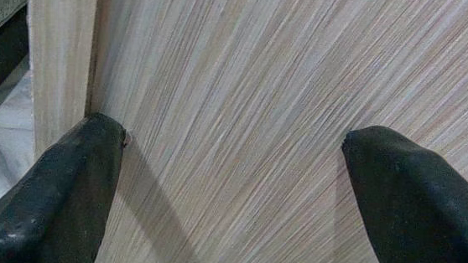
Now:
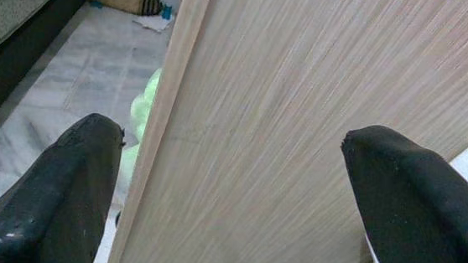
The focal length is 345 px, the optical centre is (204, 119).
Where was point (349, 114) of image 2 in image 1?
hidden
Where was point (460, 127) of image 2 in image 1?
out of view
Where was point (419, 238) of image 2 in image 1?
on the gripper
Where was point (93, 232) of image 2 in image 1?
on the gripper
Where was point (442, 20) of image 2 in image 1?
out of view
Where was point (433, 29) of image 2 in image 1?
out of view
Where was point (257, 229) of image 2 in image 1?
out of view
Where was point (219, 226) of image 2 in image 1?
out of view
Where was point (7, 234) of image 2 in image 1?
on the gripper
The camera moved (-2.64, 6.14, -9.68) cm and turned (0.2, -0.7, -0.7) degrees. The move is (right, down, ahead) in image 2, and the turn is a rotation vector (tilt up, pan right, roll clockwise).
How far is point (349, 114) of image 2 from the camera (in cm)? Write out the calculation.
Same point in image 1: hidden, so can't triangulate
Depth by eye ≈ 26.0 cm
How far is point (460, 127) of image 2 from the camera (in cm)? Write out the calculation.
Same point in image 1: out of view, so can't triangulate
Depth by eye ≈ 26.2 cm
